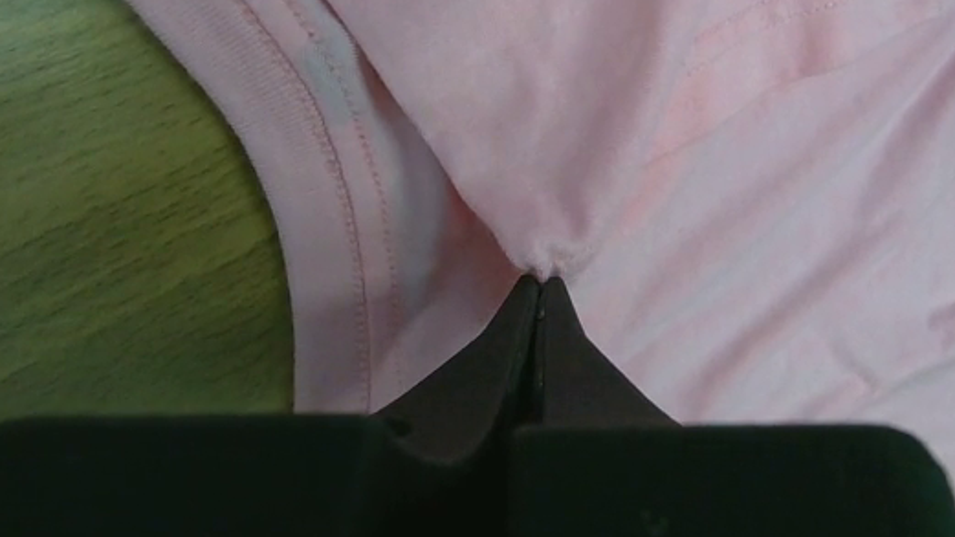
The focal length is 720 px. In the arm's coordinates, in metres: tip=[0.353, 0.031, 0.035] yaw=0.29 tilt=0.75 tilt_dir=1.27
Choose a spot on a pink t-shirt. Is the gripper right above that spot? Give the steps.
Pink t-shirt: at (712, 30)
Going straight down, the gripper lands at: (520, 265)
Gap right in the image ≈ 0.058 m
Gap up in the image ≈ 0.048 m
Image right, in the arm's axes = (cos(yaw), sin(yaw)) = (cos(0.29), sin(0.29)) = (0.958, 0.286)
Image up, in the arm's axes = (-sin(yaw), cos(yaw)) = (-0.286, 0.958)
Move = gap right × image right + gap up × image up = 0.058 × (0.958, 0.286) + 0.048 × (-0.286, 0.958) = (0.042, 0.063) m
New position = tip + move = (0.353, 0.031) + (0.042, 0.063) = (0.395, 0.094) m
Length of the move = √(0.042² + 0.063²) = 0.076 m
Lined up (within 0.02 m)? 0.076 ≥ 0.02, so no
